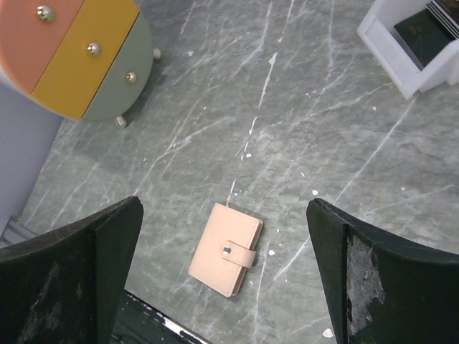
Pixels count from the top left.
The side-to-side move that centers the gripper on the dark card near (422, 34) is 23.6cm right.
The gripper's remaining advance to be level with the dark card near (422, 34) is 27.0cm.
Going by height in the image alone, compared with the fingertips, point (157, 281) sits lower.
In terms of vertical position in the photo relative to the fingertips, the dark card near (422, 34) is further up.
